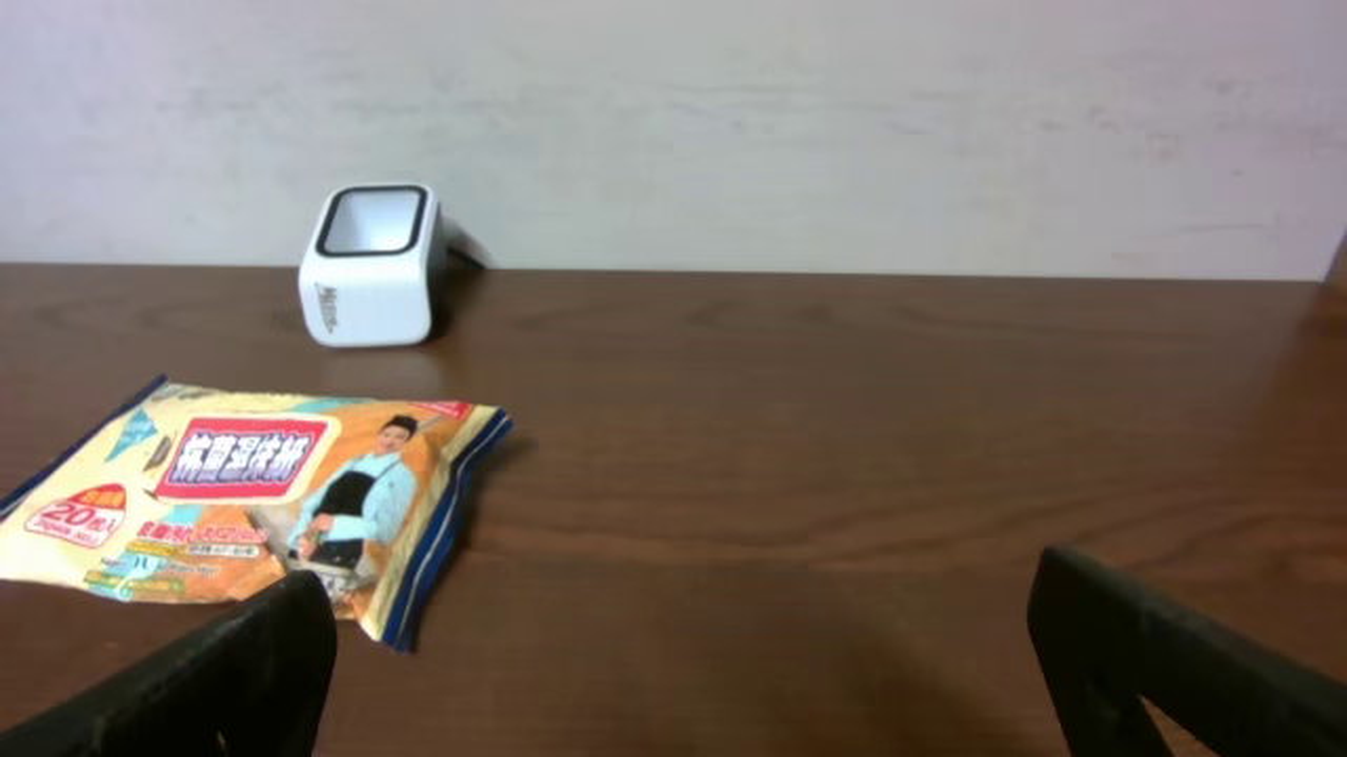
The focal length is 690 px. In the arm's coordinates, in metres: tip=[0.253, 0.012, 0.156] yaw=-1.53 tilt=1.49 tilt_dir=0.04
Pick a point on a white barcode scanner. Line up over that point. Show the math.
White barcode scanner: at (375, 259)
Where the gripper would land: below the picture
Gap right in the picture ≈ -0.204 m
Gap up in the picture ≈ 0.380 m
Picture right, in the arm's axes = (cos(yaw), sin(yaw)) = (cos(-1.53), sin(-1.53)) = (0.041, -0.999)
Picture up, in the arm's axes = (-sin(yaw), cos(yaw)) = (0.999, 0.041)
Move = gap right × picture right + gap up × picture up = -0.204 × (0.041, -0.999) + 0.380 × (0.999, 0.041) = (0.371, 0.219) m
Target = tip + move = (0.253, 0.012) + (0.371, 0.219) = (0.624, 0.231) m
Distance to move = √(0.371² + 0.219²) = 0.431 m
Lined up before moving (within 0.02 m)? 0.431 ≥ 0.02, so no
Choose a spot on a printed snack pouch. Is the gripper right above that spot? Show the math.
Printed snack pouch: at (232, 486)
Where the gripper would land: below the picture
Gap right in the picture ≈ -0.200 m
Gap up in the picture ≈ 0.176 m
Picture right, in the arm's axes = (cos(yaw), sin(yaw)) = (cos(-1.53), sin(-1.53)) = (0.041, -0.999)
Picture up, in the arm's axes = (-sin(yaw), cos(yaw)) = (0.999, 0.041)
Move = gap right × picture right + gap up × picture up = -0.200 × (0.041, -0.999) + 0.176 × (0.999, 0.041) = (0.168, 0.207) m
Target = tip + move = (0.253, 0.012) + (0.168, 0.207) = (0.421, 0.219) m
Distance to move = √(0.168² + 0.207²) = 0.267 m
Lined up (within 0.02 m)? 0.267 ≥ 0.02, so no
